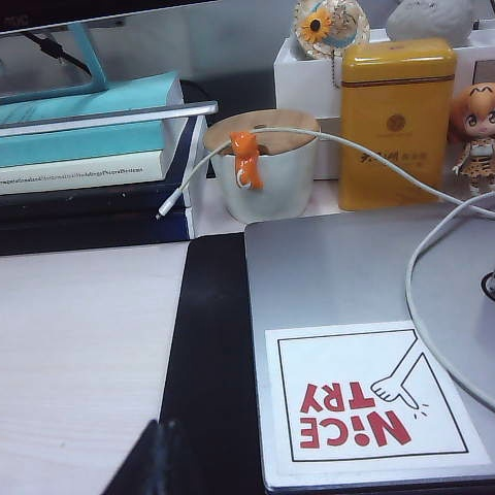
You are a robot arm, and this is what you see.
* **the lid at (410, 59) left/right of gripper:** Right
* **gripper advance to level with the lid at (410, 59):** 317 millimetres
